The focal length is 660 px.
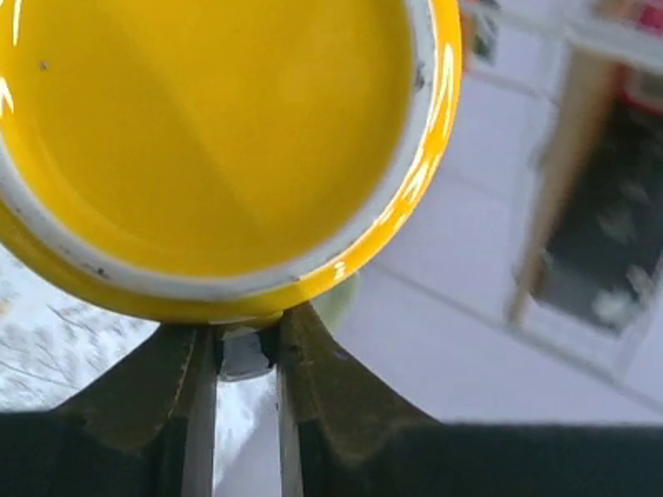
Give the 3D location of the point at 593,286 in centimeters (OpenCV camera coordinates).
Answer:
(13.5, 1.9, 35.9)

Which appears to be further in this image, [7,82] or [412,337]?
[412,337]

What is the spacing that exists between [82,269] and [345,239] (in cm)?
4.1

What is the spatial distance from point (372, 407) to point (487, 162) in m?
0.905

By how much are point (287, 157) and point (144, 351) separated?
1.43 inches

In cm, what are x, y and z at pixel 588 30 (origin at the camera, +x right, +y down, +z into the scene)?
(8.0, -6.8, 20.9)

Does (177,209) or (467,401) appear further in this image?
(467,401)

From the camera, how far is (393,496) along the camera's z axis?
42 millimetres

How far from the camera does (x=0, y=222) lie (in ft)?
0.304

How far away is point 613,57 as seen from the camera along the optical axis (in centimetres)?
21.0

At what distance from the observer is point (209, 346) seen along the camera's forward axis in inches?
4.12

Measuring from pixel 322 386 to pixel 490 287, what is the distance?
0.911m

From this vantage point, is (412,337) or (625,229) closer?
(625,229)

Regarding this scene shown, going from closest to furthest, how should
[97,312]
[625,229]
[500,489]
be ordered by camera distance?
[500,489]
[625,229]
[97,312]

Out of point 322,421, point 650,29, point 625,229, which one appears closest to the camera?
point 322,421

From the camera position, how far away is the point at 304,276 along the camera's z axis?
0.105 m

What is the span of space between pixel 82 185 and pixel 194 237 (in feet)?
0.061

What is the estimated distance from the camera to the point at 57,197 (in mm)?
93

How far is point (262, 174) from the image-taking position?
3.87 inches

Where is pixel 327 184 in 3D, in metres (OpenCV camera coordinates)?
(-0.001, -0.010, 0.101)

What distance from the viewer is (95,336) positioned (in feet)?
1.581

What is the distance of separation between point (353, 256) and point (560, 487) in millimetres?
74

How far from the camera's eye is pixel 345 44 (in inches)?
3.79
